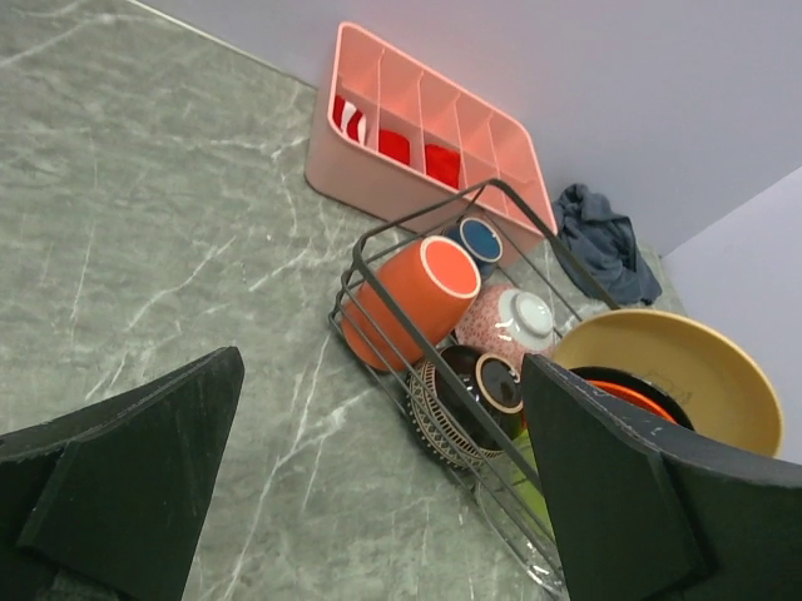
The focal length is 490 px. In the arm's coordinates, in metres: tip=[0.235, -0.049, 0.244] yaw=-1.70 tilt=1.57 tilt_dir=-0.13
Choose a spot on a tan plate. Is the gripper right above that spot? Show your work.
Tan plate: at (719, 387)
Where the gripper would land: (194, 531)
Offset right in the image ≈ 0.368 m
Offset up in the image ≈ 0.135 m
Image right, in the arm's axes = (cos(yaw), sin(yaw)) = (cos(-1.70), sin(-1.70)) = (-0.129, -0.992)
Image up, in the arm's axes = (-sin(yaw), cos(yaw)) = (0.992, -0.129)
Move = offset right · image right + offset up · image up = 0.368 · (-0.129, -0.992) + 0.135 · (0.992, -0.129) = (0.086, -0.382) m
New position = tip + move = (0.235, -0.049) + (0.086, -0.382) = (0.321, -0.431) m
Length of the move = √(0.086² + (-0.382)²) = 0.392 m
Lined up (within 0.02 m)? 0.392 ≥ 0.02, so no
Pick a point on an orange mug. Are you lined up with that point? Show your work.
Orange mug: at (432, 281)
Where the gripper would land: (194, 531)
Offset right in the image ≈ 0.095 m
Offset up in the image ≈ 0.156 m
Image right, in the arm's axes = (cos(yaw), sin(yaw)) = (cos(-1.70), sin(-1.70)) = (-0.129, -0.992)
Image up, in the arm's axes = (-sin(yaw), cos(yaw)) = (0.992, -0.129)
Move = offset right · image right + offset up · image up = 0.095 · (-0.129, -0.992) + 0.156 · (0.992, -0.129) = (0.142, -0.114) m
New position = tip + move = (0.235, -0.049) + (0.142, -0.114) = (0.377, -0.163) m
Length of the move = √(0.142² + (-0.114)²) = 0.182 m
Lined up (within 0.02 m)? 0.182 ≥ 0.02, so no
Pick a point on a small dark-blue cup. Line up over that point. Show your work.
Small dark-blue cup: at (474, 234)
Where the gripper would land: (194, 531)
Offset right in the image ≈ 0.159 m
Offset up in the image ≈ 0.262 m
Image right, in the arm's axes = (cos(yaw), sin(yaw)) = (cos(-1.70), sin(-1.70)) = (-0.129, -0.992)
Image up, in the arm's axes = (-sin(yaw), cos(yaw)) = (0.992, -0.129)
Move = offset right · image right + offset up · image up = 0.159 · (-0.129, -0.992) + 0.262 · (0.992, -0.129) = (0.239, -0.192) m
New position = tip + move = (0.235, -0.049) + (0.239, -0.192) = (0.474, -0.241) m
Length of the move = √(0.239² + (-0.192)²) = 0.307 m
Already lined up (within 0.02 m)? 0.307 ≥ 0.02, so no
